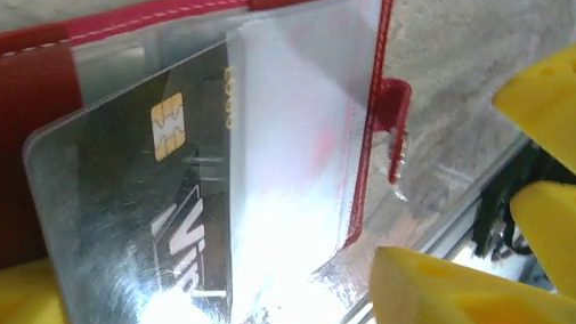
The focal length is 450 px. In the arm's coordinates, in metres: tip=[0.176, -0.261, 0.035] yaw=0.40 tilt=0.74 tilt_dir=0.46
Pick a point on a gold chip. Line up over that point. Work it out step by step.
Gold chip: pixel (168, 127)
Where the gripper would land: (212, 250)
Offset right in the image ≈ -0.011 m
Offset up in the image ≈ 0.034 m
Image right, in the arm's axes = (cos(yaw), sin(yaw)) = (cos(0.40), sin(0.40)) = (0.921, 0.389)
Image up, in the arm's axes = (-sin(yaw), cos(yaw)) = (-0.389, 0.921)
Move = offset right * image right + offset up * image up = -0.011 * (0.921, 0.389) + 0.034 * (-0.389, 0.921) = (-0.023, 0.027) m
Goal = tip + move = (0.176, -0.261) + (-0.023, 0.027) = (0.153, -0.234) m
Distance to move = sqrt((-0.023)^2 + 0.027^2) = 0.035 m
Lined up before the move (within 0.02 m)? 0.035 >= 0.02, so no
